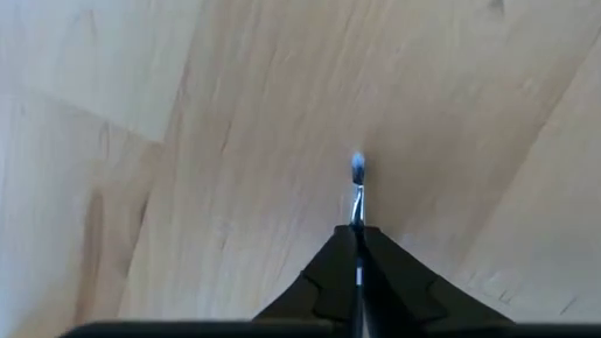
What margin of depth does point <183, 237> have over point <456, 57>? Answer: 0.029 m.
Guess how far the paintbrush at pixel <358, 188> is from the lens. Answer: 0.102 m.
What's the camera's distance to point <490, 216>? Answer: 0.098 m.
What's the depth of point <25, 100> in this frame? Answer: 0.114 m.
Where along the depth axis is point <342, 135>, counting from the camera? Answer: 0.099 m.
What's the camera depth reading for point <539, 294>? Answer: 0.101 m.
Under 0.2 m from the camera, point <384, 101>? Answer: Yep.
